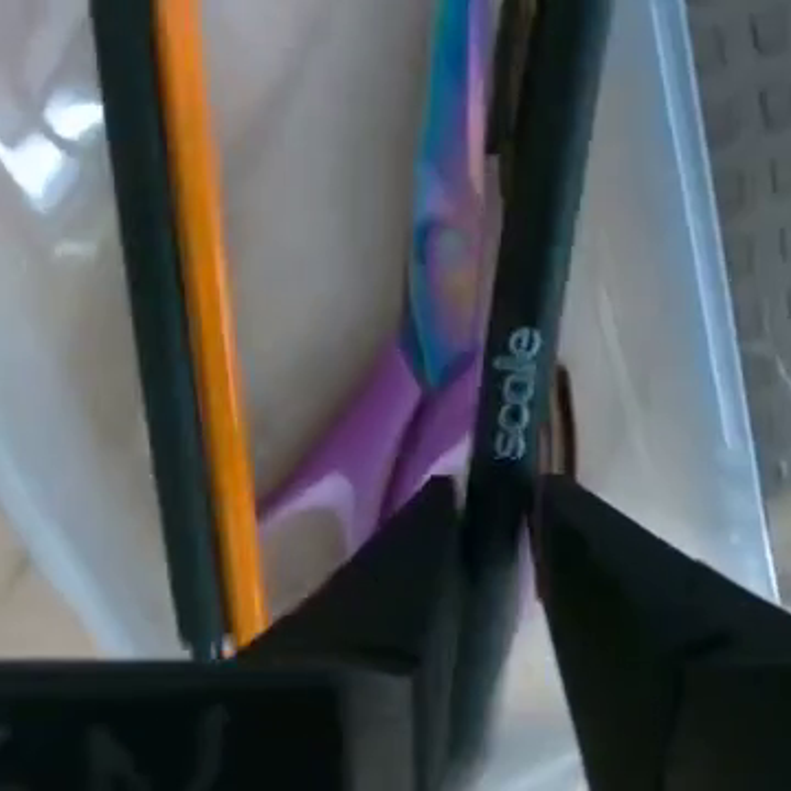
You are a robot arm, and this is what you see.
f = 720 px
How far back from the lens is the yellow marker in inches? 5 in.
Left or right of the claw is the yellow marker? Left.
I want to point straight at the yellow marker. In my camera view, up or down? Up.
